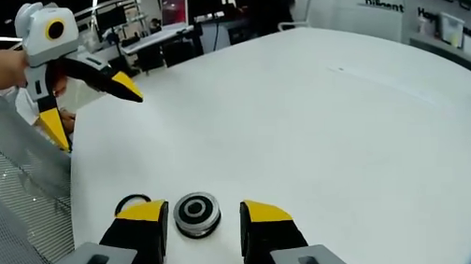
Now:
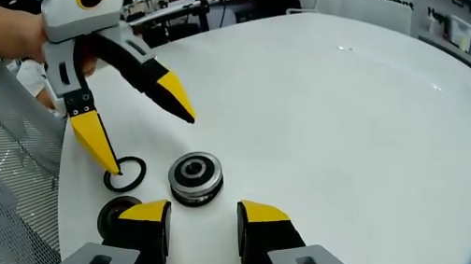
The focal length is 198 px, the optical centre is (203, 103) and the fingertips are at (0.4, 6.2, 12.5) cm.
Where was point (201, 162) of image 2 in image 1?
[201, 202]
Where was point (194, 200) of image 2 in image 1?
[196, 233]
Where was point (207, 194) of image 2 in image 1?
[207, 228]
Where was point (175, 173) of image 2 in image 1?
[179, 212]
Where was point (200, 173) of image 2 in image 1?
[200, 212]
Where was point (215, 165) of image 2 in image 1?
[213, 204]
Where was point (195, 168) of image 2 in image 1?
[196, 208]
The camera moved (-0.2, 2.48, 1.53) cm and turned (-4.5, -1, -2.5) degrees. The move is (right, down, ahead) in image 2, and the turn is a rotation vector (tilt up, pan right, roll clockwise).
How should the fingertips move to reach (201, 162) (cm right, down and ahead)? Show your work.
In image 1: (201, 202)
Lens distortion: too large to triangulate
Estimated depth ≈ 14.7 cm
Right of the camera ≈ -0.2 cm
Down from the camera ≈ 4.6 cm
Offset = (right, down, depth) - fingertips = (-0.2, 4.6, 14.7) - (0.4, 6.2, 12.5) = (-0.6, -1.6, 2.2) cm
If I closed now, would that point be between the fingertips? no
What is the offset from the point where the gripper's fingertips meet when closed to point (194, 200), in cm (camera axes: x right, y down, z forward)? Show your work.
In image 1: (196, 233)
Lens distortion: too large to triangulate
Estimated depth ≈ 13.2 cm
Right of the camera ≈ -0.7 cm
Down from the camera ≈ 7.1 cm
Offset = (right, down, depth) - fingertips = (-0.7, 7.1, 13.2) - (0.4, 6.2, 12.5) = (-1.1, 0.9, 0.7) cm
If I closed now, would that point be between the fingertips? maybe
